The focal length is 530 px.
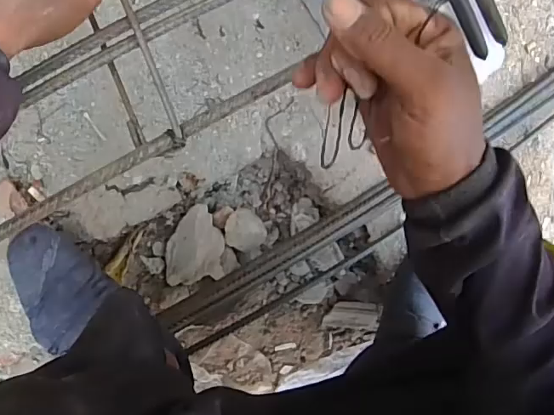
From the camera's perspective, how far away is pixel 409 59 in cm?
22.4

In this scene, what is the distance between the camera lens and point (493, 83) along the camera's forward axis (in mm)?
734

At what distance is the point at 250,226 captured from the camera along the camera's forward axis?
2.176ft

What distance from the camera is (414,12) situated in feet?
0.806

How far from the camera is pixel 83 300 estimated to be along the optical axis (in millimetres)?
519

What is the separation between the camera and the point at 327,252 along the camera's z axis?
71.8 cm

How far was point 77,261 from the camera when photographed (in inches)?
20.42

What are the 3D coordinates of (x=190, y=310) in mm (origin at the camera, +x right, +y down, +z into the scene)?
(-98, 119, 595)

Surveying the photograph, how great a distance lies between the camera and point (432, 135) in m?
0.236

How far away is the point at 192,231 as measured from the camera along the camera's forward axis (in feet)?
2.091
